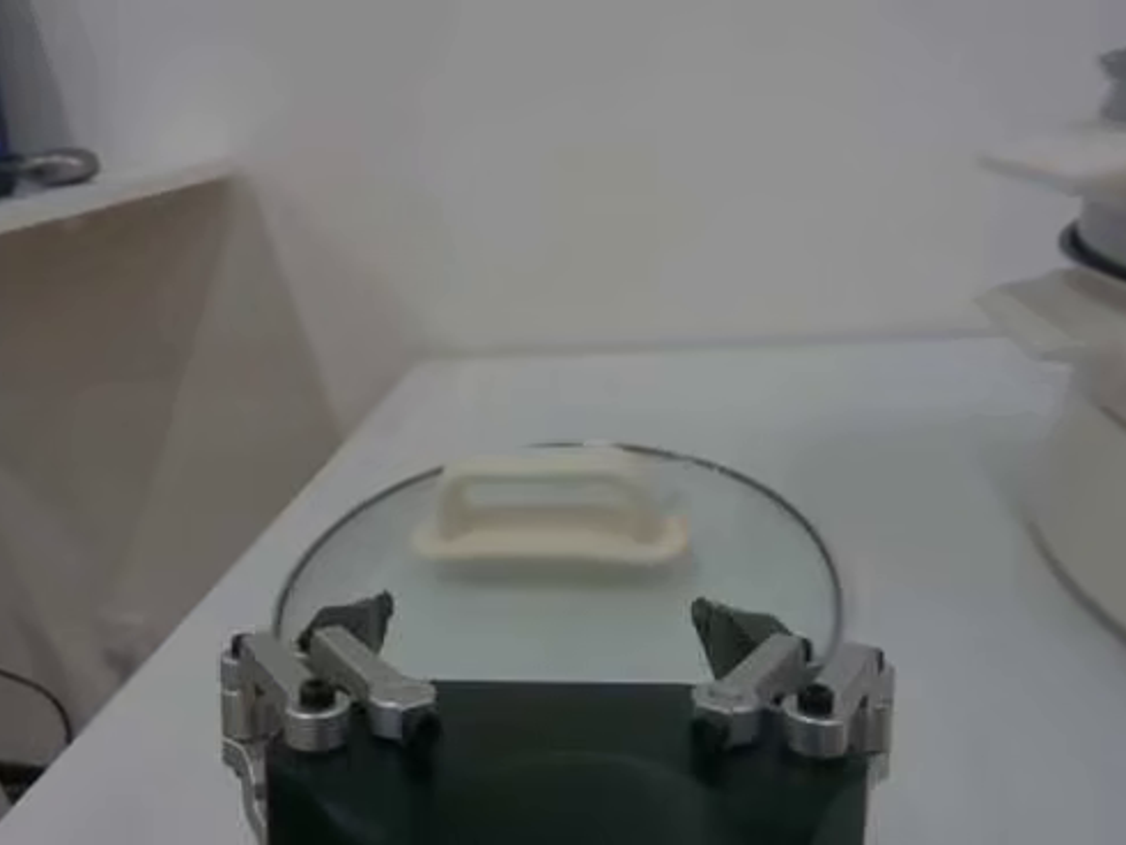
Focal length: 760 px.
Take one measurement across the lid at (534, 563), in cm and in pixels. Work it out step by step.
True size ~ 28.2 cm
Endpoints: (299, 563), (830, 563)
Size in pixels = 830 - 299 = 531 px
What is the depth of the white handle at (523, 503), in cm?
37.5
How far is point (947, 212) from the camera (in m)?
0.59
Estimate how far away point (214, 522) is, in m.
0.87
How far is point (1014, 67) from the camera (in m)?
0.55
